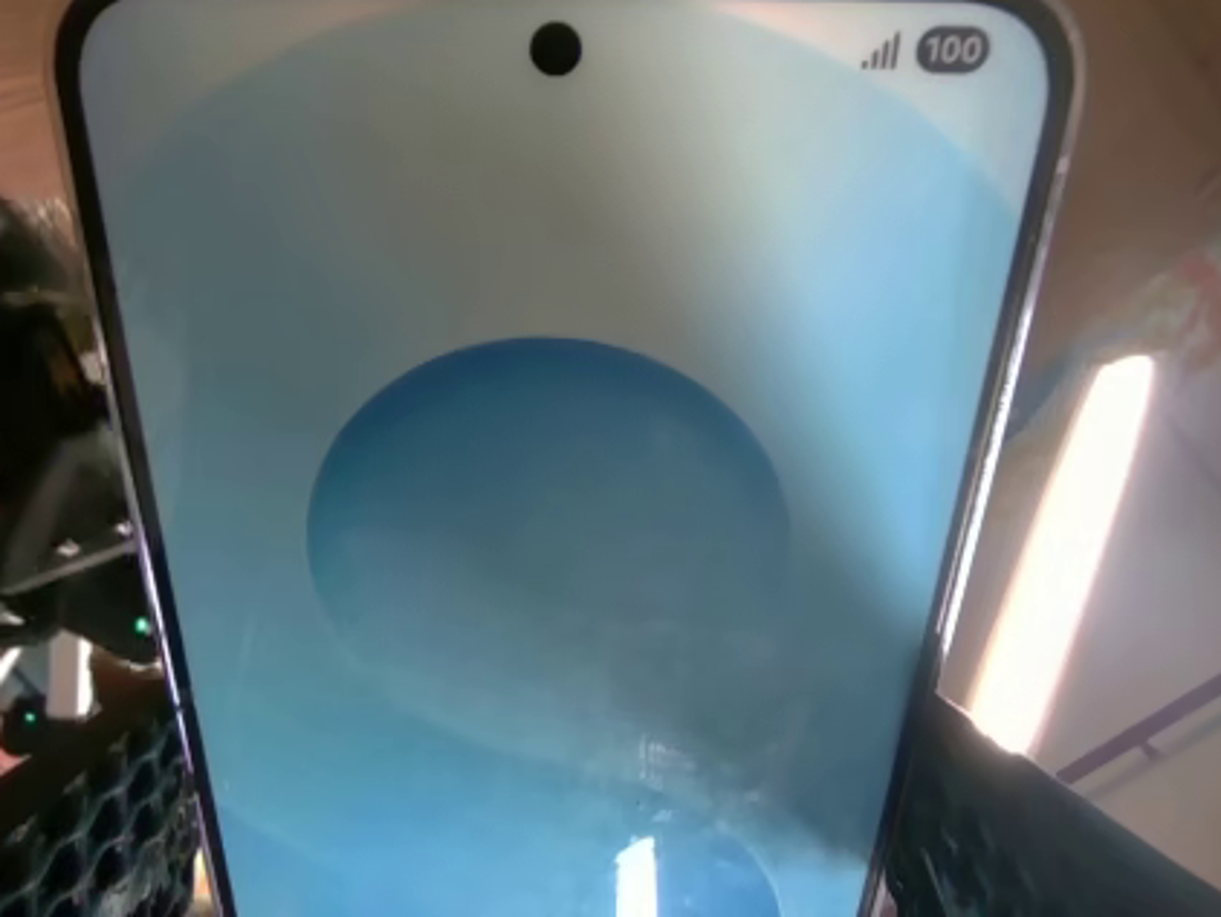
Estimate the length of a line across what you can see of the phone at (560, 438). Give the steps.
Real size ~ 7.1 cm
Edge pixels: (125, 438), (996, 438)
Size in pixels = 996 - 125 = 871 px
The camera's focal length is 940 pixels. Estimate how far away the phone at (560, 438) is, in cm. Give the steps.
Distance = focal length * real size / size in pixels = 940 * 7.1 / 871 = 7.7 cm
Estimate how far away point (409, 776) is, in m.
0.09
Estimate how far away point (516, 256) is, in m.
0.07
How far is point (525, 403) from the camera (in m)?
0.08
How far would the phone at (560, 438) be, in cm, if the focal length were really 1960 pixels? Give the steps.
Distance = focal length * real size / size in pixels = 1960 * 7.1 / 871 = 16.0 cm
